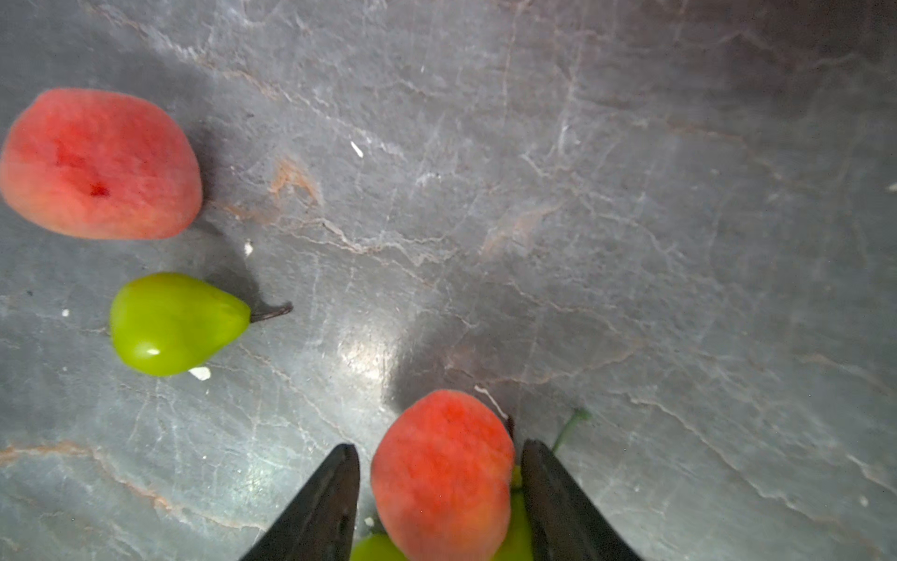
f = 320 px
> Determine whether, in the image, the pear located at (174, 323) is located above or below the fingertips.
above
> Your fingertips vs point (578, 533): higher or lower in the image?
higher
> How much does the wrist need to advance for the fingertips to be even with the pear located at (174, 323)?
1.9 cm
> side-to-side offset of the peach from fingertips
right: 0.2 cm
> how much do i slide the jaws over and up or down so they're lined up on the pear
left: 7.9 cm, up: 3.3 cm
